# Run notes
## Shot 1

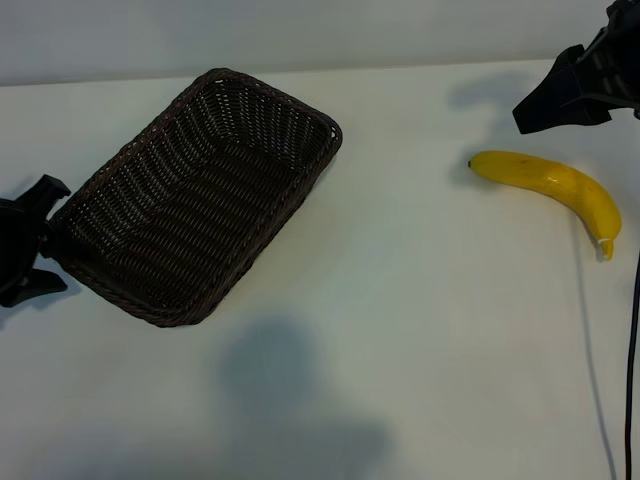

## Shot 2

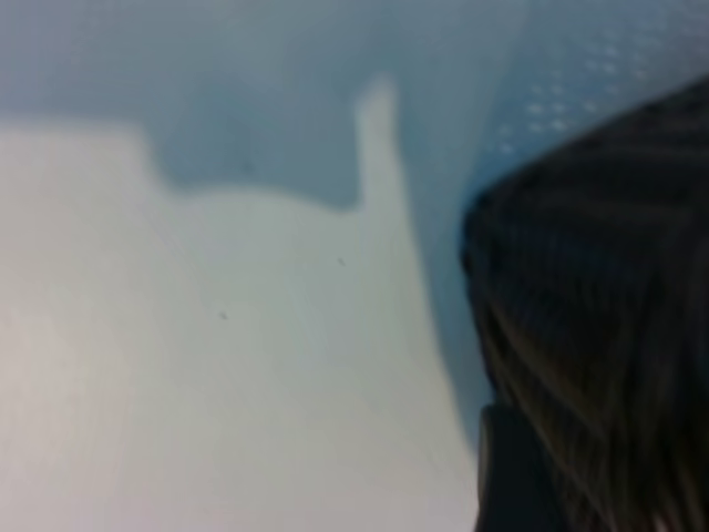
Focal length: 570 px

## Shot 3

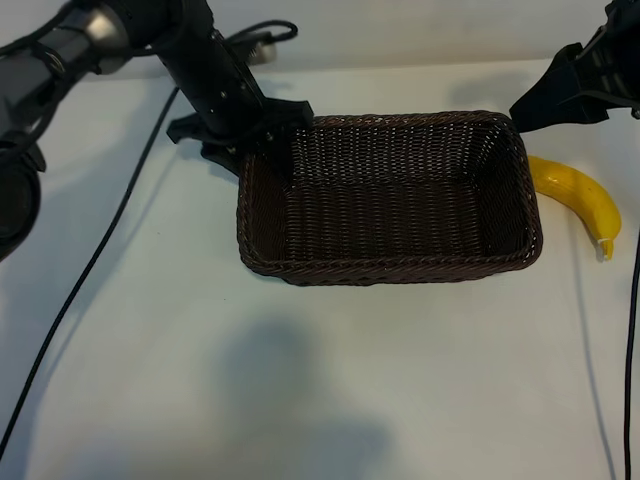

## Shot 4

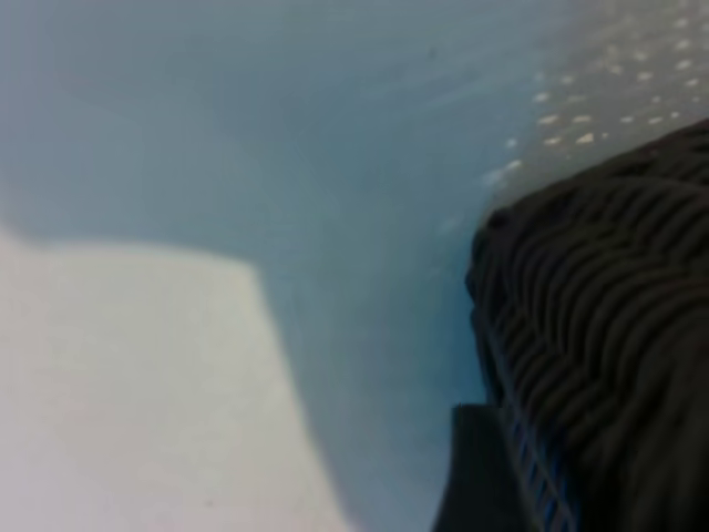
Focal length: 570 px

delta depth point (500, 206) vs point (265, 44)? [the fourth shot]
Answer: 3 cm
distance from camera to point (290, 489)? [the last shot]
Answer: 17 cm
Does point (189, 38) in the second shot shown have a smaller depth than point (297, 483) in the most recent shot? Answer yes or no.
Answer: Yes
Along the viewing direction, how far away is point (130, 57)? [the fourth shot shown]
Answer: 12 cm
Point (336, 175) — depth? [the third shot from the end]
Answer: 16 cm
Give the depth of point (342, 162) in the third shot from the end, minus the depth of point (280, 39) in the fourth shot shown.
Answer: 4 cm
